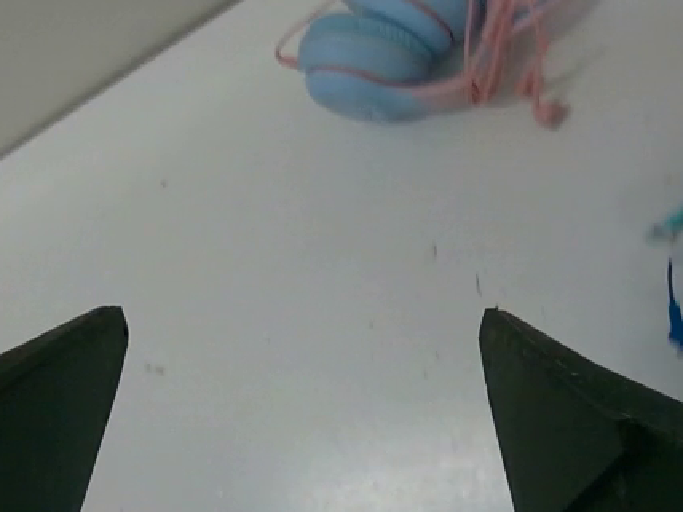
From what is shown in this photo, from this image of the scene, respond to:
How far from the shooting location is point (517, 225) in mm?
389

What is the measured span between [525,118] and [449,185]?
64 millimetres

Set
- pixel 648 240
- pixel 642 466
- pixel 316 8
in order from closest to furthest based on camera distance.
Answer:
pixel 642 466 → pixel 648 240 → pixel 316 8

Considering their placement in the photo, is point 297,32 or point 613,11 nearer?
point 613,11

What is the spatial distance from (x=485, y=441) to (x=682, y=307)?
0.141 m

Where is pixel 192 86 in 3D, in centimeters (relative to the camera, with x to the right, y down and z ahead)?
(-14.0, -15.8, 57.8)

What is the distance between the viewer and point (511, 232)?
0.390 m

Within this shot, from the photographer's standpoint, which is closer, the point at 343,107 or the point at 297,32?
the point at 343,107

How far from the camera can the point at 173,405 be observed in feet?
1.641

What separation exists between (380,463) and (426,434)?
37 mm

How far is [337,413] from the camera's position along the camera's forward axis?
1.387 feet

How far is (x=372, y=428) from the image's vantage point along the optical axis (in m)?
0.408

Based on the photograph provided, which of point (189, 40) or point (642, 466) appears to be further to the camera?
point (189, 40)

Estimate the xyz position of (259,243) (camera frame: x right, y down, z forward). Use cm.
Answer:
(-6.5, -1.0, 49.2)

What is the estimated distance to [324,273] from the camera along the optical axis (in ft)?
1.490

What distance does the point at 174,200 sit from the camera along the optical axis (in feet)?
1.820

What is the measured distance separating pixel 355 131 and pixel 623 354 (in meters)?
0.241

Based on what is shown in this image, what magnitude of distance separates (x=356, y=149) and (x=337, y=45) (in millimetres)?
87

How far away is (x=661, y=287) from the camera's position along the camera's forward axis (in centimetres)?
34.0

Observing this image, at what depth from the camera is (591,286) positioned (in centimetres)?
35.9

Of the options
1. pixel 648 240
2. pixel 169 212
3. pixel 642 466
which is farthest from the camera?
pixel 169 212

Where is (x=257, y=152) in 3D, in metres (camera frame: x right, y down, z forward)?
(-0.070, -0.086, 0.515)

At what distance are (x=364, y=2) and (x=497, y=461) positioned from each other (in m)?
0.292
